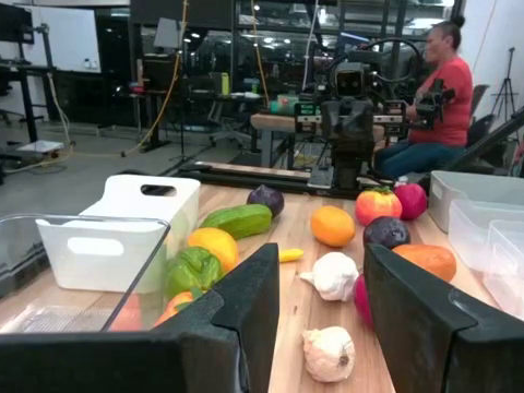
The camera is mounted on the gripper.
which way does the produce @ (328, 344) move in the image to get to the orange fruit @ (333, 227), up or down?
a. down b. up
b.

Relative to where the produce is, is the orange fruit @ (333, 227) farther from the lens or closer to it?
a. closer b. farther
b.

Is the gripper located left or right of the produce in the camera view?
a. right b. left
b.

Quick check: is the gripper on the right side of the orange fruit @ (333, 227)?
a. No b. Yes
a.

